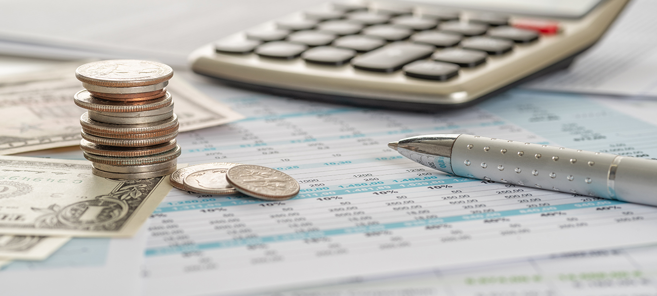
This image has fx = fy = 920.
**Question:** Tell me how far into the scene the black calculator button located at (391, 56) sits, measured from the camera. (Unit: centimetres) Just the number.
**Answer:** 29.8

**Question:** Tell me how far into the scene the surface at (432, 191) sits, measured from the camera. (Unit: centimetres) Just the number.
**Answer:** 22.4

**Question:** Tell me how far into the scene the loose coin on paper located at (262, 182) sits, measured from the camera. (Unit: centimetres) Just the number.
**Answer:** 22.1

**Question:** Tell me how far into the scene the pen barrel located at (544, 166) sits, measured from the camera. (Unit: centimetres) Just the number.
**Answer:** 21.8

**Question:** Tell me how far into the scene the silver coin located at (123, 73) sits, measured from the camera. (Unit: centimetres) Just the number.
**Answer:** 22.3

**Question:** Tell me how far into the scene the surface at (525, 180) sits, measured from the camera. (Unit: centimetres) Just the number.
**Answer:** 22.2

